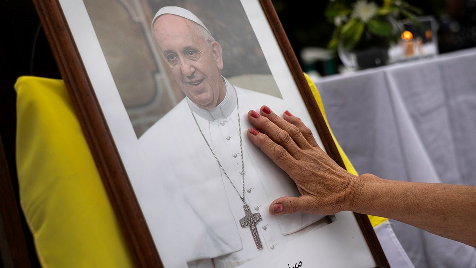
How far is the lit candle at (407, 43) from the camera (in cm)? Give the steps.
Endpoints: (406, 30), (409, 57)
Actual size ≈ 11.9 cm
Size in pixels = sqrt((409 - 406)^2 + (57 - 30)^2) = 27 px
Focal length ≈ 390 px
Depth = focal length * actual size / size in pixels = 390 * 11.9 / 27 = 171.9 cm
